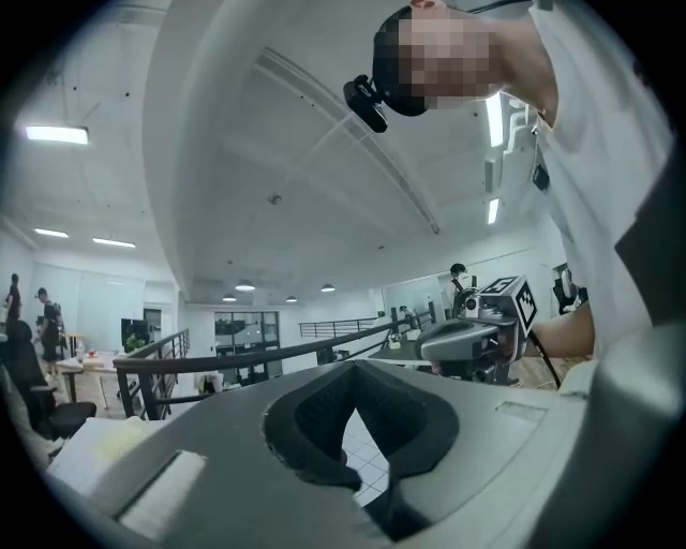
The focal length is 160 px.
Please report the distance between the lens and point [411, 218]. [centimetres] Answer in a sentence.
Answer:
The estimated depth of point [411, 218] from the camera is 395.4 centimetres.
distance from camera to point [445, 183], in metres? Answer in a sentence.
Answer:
The distance from the camera to point [445, 183] is 2.823 metres.
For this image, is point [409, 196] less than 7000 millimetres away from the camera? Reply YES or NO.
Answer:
YES
